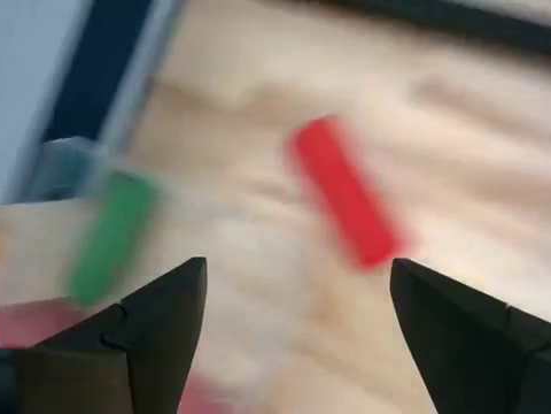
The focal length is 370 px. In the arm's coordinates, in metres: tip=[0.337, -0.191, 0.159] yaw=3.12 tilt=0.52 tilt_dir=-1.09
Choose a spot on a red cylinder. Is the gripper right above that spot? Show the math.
Red cylinder: pixel (343, 207)
Going straight down, the gripper lands at: (340, 255)
Error right in the picture ≈ 0.003 m
Error up in the picture ≈ 0.035 m
Picture right, in the arm's axes = (cos(yaw), sin(yaw)) = (cos(3.12), sin(3.12)) = (-1.000, 0.022)
Picture up, in the arm's axes = (-sin(yaw), cos(yaw)) = (-0.022, -1.000)
Move = error right * picture right + error up * picture up = 0.003 * (-1.000, 0.022) + 0.035 * (-0.022, -1.000) = (-0.004, -0.035) m
Goal = tip + move = (0.337, -0.191) + (-0.004, -0.035) = (0.333, -0.226) m
Length of the move = sqrt((-0.004)^2 + (-0.035)^2) = 0.035 m
Lined up (within 0.02 m)? 0.035 >= 0.02, so no
